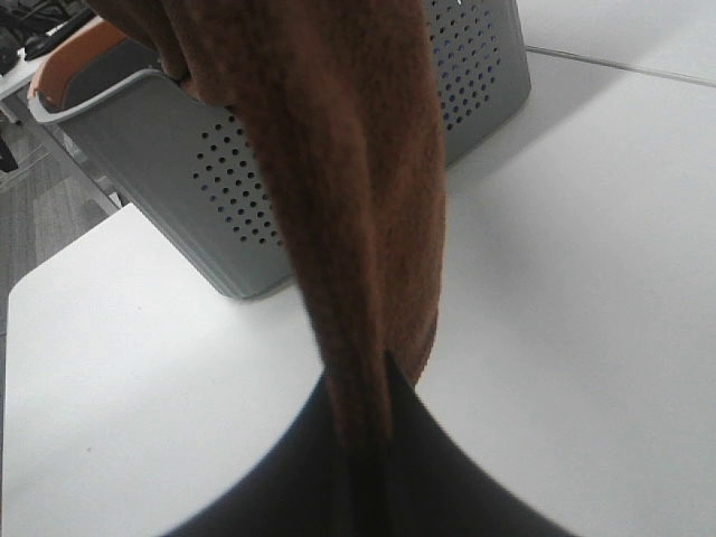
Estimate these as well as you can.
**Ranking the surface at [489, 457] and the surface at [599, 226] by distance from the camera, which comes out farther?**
surface at [599, 226]

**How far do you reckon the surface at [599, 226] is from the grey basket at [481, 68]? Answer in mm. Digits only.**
153

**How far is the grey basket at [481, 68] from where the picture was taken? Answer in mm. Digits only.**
425

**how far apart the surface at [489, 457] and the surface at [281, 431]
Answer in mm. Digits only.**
133

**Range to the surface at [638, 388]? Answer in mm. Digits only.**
276

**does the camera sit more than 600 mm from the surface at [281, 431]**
no

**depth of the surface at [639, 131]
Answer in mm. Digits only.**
394

